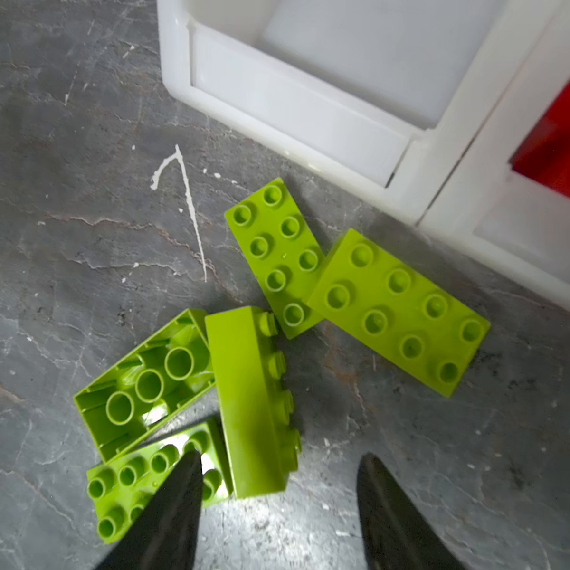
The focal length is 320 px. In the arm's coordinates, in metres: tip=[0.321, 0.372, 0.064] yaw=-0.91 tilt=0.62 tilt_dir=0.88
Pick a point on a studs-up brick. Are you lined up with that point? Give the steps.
Studs-up brick: pixel (131, 483)
Going straight down, the gripper lands at: (291, 435)
Gap right in the picture ≈ -0.074 m
Gap up in the picture ≈ -0.025 m
Picture right, in the arm's axes = (cos(yaw), sin(yaw)) = (cos(-0.91), sin(-0.91)) = (0.614, -0.790)
Picture up, in the arm's axes = (-sin(yaw), cos(yaw)) = (0.790, 0.614)
Move = gap right · picture right + gap up · picture up = -0.074 · (0.614, -0.790) + (-0.025) · (0.790, 0.614) = (-0.065, 0.043) m
Target = tip + move = (0.321, 0.372) + (-0.065, 0.043) = (0.256, 0.415) m
Length of the move = √((-0.065)² + 0.043²) = 0.078 m
Lined up (within 0.02 m)? 0.078 ≥ 0.02, so no
